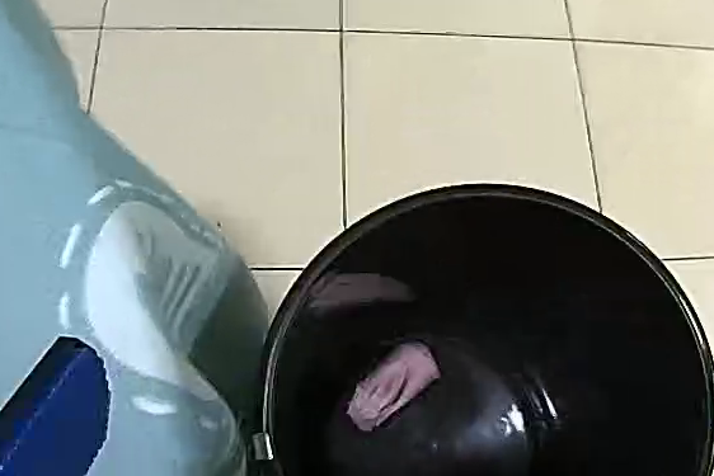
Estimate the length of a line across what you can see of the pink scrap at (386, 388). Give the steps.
True size ≈ 7.8 cm
Edge pixels: (351, 420), (430, 351)
Apparent size = √((430 − 351)² + (420 − 351)²) = 105 px
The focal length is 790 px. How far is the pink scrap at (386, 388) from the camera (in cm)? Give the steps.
Depth = focal length × true size ÷ apparent size = 790 × 7.8 ÷ 105 = 58.7 cm
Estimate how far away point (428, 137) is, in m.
0.91
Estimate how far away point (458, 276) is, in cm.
49.8
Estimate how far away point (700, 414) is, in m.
0.35
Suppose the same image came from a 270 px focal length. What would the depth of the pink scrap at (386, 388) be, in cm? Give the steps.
Depth = focal length × true size ÷ apparent size = 270 × 7.8 ÷ 105 = 20.1 cm
